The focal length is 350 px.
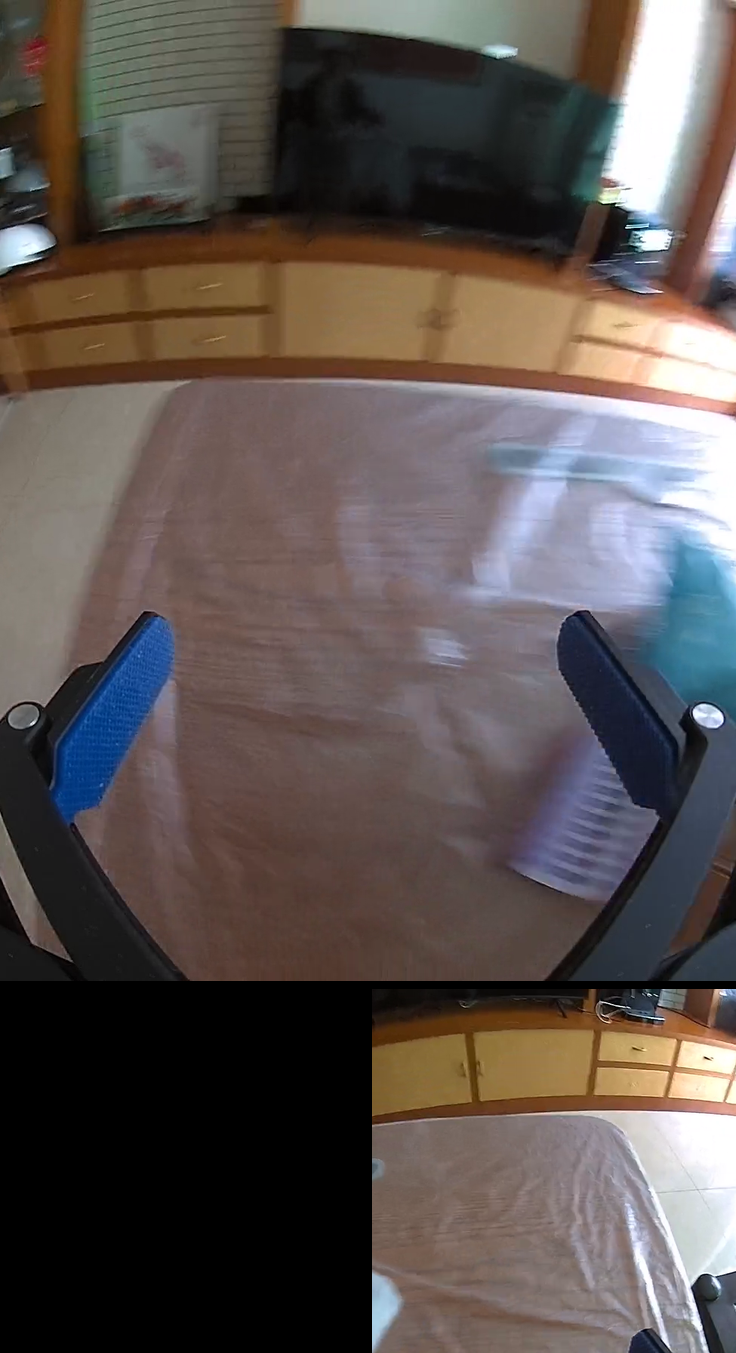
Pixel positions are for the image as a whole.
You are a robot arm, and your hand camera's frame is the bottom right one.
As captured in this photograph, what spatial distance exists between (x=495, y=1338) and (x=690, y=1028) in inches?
78.23

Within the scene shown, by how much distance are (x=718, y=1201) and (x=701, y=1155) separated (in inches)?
12.10

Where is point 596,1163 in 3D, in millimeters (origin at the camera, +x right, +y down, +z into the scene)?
(34, -6, 278)

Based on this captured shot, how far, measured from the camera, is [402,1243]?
20.1cm

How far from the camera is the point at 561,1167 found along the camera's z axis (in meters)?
0.271

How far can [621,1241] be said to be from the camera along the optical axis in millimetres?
224

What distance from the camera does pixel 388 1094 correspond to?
57.74 inches

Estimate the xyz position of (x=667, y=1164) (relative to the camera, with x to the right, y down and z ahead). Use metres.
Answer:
(0.530, -0.045, 1.571)

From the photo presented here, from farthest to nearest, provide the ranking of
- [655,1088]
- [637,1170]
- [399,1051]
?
1. [655,1088]
2. [399,1051]
3. [637,1170]

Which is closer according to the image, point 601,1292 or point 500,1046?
point 601,1292

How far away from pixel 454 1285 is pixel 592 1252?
0.088 meters

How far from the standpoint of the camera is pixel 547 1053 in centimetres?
155.9

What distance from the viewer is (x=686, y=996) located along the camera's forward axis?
1.986 meters

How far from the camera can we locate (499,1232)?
0.711 ft

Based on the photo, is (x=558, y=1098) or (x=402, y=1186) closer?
(x=402, y=1186)

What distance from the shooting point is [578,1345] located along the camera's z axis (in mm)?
167

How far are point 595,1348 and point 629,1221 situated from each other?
96 millimetres
